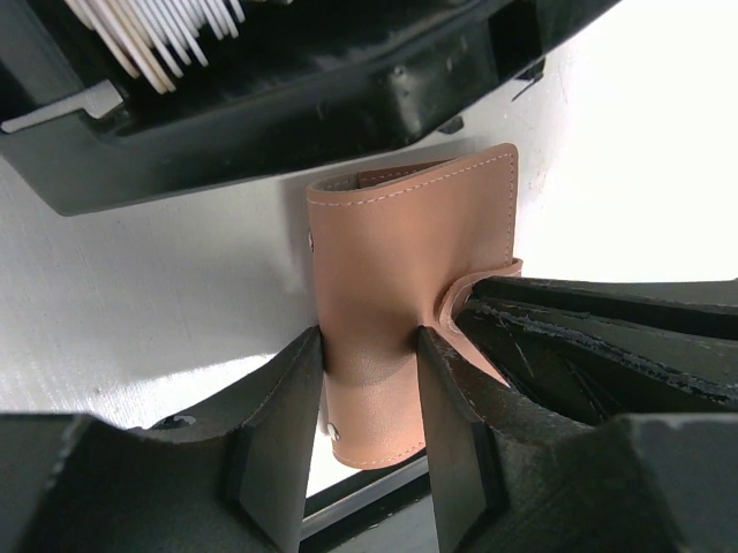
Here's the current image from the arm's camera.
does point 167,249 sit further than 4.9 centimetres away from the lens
yes
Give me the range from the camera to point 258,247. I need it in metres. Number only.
0.127
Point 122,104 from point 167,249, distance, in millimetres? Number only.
60
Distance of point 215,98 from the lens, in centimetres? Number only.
5.3
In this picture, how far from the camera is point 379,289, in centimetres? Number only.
13.2
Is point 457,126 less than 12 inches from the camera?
yes
